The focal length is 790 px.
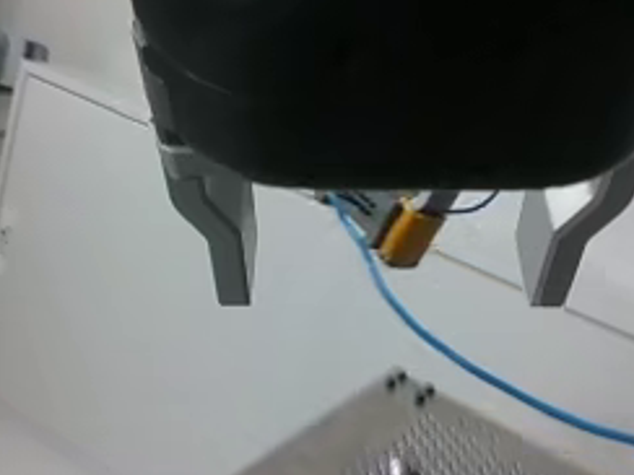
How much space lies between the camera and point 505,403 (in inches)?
46.01

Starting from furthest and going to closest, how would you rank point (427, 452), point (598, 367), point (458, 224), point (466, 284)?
point (458, 224) > point (466, 284) > point (598, 367) > point (427, 452)

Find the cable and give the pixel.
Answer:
(502, 388)

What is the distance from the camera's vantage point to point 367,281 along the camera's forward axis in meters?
1.25

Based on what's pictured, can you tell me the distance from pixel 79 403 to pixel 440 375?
748 millimetres

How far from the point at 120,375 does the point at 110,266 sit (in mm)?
208

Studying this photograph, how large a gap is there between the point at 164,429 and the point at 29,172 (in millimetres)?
564

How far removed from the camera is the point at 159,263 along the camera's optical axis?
143.2cm

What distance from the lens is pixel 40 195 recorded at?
154.7cm

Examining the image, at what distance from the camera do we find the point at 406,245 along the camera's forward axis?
1.166ft

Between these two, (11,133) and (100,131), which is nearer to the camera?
(100,131)

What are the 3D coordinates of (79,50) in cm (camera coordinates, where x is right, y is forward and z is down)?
(-53.3, 179.7, -42.0)

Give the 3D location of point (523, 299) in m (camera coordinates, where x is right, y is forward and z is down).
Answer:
(0.301, 1.142, 0.091)

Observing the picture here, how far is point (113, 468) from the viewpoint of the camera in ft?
5.01

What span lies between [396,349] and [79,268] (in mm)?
655

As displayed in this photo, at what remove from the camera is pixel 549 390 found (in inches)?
44.68

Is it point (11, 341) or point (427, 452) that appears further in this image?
point (11, 341)

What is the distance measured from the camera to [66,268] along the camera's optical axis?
1.54 metres
